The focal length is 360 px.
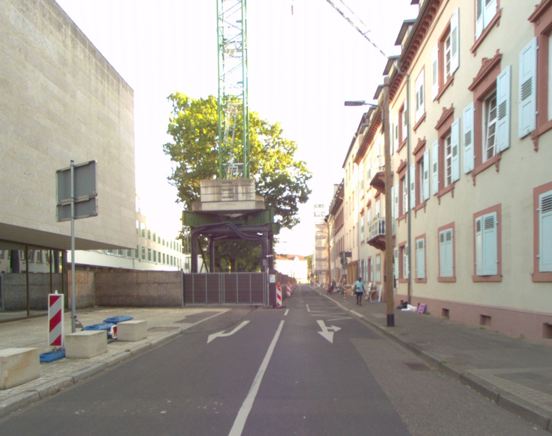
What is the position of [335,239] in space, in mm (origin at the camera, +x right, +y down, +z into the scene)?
(8427, 3104, 50490)

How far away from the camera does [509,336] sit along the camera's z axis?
26.3 feet

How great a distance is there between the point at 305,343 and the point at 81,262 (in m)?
29.3

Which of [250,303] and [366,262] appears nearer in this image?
[250,303]

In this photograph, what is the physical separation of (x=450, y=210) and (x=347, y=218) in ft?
88.3

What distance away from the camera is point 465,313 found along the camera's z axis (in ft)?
34.1

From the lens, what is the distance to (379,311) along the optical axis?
16.2 metres

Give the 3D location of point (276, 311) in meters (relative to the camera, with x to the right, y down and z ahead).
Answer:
(0.06, 4.91, 18.11)

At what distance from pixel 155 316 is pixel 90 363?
31.2ft

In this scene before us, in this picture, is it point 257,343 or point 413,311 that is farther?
point 413,311

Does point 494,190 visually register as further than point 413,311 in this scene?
No

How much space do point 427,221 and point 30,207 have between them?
13565 millimetres

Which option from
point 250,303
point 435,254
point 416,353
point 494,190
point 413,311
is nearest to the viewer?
point 416,353

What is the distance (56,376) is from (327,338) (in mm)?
6634

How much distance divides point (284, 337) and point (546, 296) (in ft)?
20.7

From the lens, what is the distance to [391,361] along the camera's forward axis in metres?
6.87

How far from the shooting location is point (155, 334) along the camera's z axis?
34.7ft

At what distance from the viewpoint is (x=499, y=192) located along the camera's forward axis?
9.13 metres

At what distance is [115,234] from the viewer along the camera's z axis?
15215 millimetres

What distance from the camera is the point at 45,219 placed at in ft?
36.6

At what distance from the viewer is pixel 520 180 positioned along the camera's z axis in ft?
27.2

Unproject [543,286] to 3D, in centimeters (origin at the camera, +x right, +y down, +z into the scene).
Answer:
(549, 141, 710)

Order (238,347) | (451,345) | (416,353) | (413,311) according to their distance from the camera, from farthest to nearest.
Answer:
(413,311), (238,347), (451,345), (416,353)
